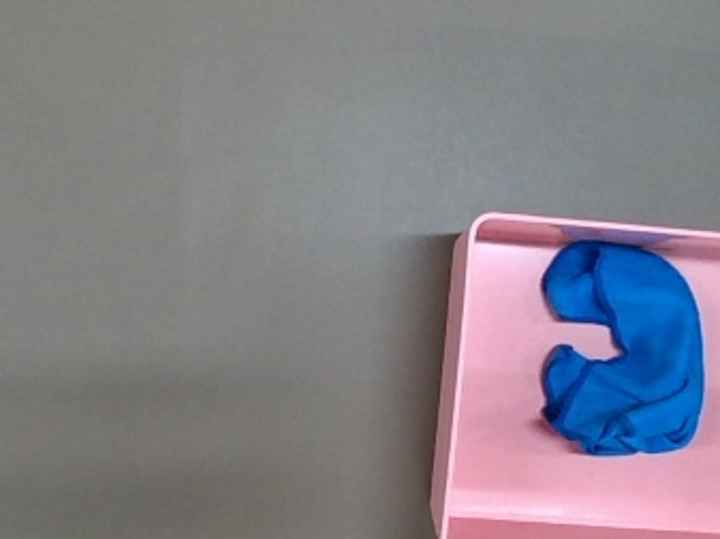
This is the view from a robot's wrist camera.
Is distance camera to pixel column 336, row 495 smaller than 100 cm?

yes

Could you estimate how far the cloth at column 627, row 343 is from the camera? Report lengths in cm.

about 62.2 cm

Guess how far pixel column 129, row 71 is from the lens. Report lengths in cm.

about 61.4 cm

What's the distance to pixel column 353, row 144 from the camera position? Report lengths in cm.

about 62.7 cm

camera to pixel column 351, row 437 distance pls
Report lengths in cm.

about 63.2 cm

